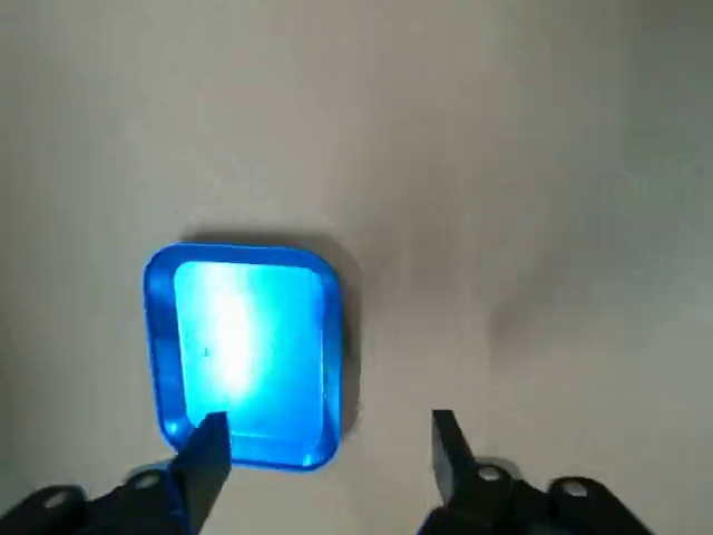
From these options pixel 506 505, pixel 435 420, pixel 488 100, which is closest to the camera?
pixel 506 505

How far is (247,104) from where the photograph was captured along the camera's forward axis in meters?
0.180

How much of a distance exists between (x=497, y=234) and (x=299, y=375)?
11.2 cm

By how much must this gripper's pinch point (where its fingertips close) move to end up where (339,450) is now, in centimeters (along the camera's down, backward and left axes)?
(3.8, -6.3, 0.1)

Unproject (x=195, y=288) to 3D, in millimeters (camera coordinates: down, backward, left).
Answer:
(9, -204, 77)

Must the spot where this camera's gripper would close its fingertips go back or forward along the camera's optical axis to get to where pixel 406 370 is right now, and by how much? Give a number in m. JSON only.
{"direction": "forward", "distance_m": 0.048}

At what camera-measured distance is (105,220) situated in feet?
0.664

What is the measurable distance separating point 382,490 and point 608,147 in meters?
0.191

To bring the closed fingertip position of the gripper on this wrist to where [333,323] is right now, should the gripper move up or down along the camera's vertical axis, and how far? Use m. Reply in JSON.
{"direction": "up", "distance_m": 0.030}

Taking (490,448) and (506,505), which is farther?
(490,448)

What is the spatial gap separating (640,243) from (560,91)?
0.070 metres

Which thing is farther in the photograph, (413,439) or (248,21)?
(413,439)

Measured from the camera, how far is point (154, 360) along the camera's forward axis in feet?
0.686

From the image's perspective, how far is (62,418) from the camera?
23.6 centimetres

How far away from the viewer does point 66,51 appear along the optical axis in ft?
0.605

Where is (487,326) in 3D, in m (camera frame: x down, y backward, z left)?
(0.025, -0.193, -0.058)

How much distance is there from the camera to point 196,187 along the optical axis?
19.3 centimetres

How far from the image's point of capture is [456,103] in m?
0.170

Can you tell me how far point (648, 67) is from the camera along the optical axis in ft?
0.521

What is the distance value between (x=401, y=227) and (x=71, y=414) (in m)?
0.206

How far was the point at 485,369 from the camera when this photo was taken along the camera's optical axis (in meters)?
0.198

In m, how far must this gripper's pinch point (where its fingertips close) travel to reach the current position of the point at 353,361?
0.051

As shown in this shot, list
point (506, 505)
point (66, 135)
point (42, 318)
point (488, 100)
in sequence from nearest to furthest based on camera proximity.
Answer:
point (506, 505) → point (488, 100) → point (66, 135) → point (42, 318)

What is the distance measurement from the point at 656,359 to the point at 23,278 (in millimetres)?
303

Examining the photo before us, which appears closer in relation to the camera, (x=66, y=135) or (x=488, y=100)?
(x=488, y=100)

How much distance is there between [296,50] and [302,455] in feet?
0.605

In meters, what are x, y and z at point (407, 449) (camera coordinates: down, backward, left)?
(0.090, -0.214, -0.025)
